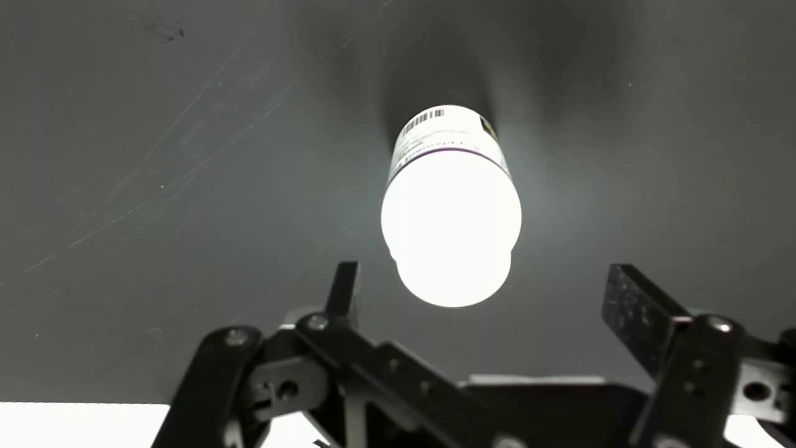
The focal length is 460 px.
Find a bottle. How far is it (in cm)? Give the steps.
Location: (450, 205)
Opposite edges: (382, 231), (513, 184)
Apparent span = √((513 − 382)² + (231 − 184)²) = 139 px
True span ≈ 5.2 cm
Distance from the camera = focal length × true span / apparent span = 460 × 5.2 / 139 = 17.2 cm
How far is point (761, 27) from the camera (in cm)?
20.3
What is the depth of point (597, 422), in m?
0.085
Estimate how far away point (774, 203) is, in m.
0.246
